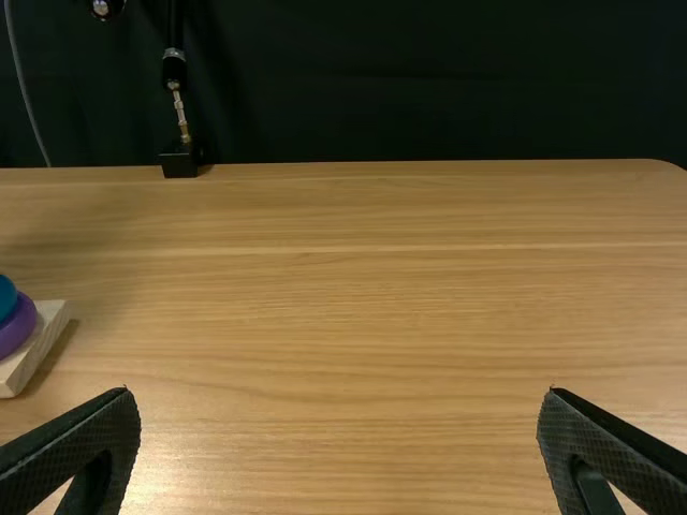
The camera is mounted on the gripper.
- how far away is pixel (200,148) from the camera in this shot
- 60.2 centimetres.
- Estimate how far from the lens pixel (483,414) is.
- 26.1 centimetres.
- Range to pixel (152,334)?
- 32.6 centimetres.
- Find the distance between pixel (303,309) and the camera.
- 34.7 centimetres.
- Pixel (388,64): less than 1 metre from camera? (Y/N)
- Y.
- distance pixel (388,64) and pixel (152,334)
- 51.3 centimetres.
